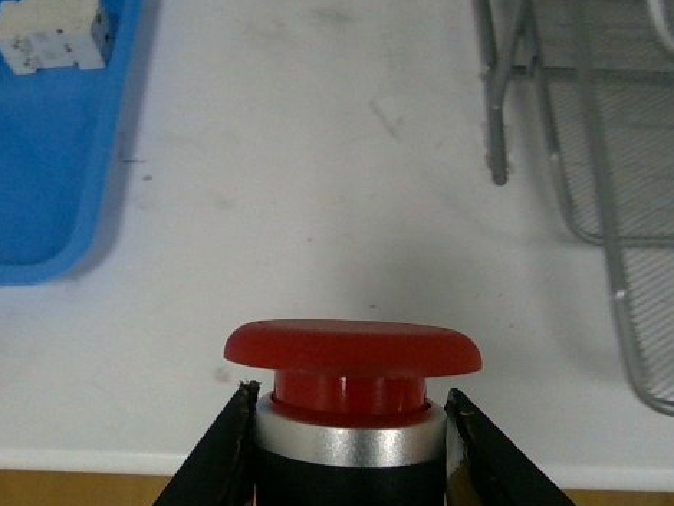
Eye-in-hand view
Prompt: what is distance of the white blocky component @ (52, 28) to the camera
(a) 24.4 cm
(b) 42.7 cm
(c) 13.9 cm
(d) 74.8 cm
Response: (b)

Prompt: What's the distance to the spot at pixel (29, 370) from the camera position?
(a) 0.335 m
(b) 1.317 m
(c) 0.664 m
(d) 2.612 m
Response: (a)

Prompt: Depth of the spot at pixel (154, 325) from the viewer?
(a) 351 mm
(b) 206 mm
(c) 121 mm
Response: (a)

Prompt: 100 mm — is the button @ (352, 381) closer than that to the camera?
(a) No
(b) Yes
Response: (b)

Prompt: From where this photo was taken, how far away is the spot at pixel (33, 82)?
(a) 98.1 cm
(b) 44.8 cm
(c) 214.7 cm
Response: (b)

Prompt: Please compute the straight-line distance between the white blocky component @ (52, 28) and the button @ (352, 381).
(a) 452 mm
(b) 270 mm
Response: (a)

